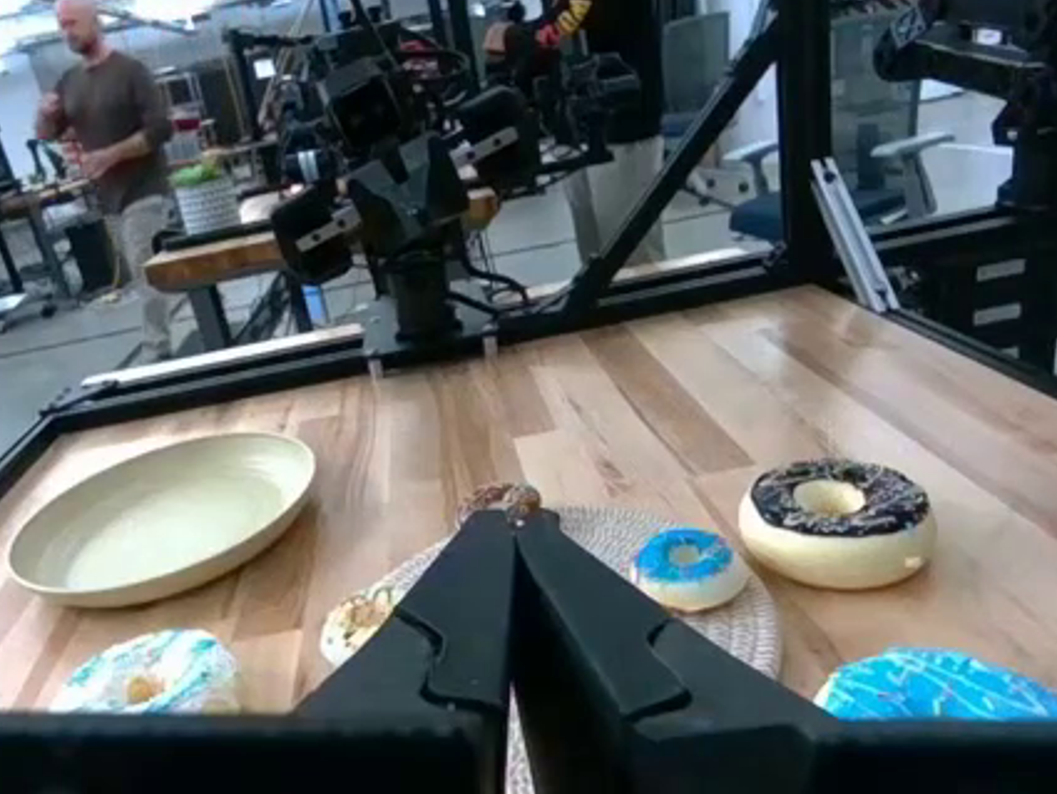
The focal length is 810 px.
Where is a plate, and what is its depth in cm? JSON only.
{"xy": [177, 516], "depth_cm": 56.0}
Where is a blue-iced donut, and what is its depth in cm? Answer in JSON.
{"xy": [913, 683], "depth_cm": 27.9}
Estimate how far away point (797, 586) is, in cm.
38.2
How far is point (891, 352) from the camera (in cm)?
59.9
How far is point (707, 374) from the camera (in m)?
0.62
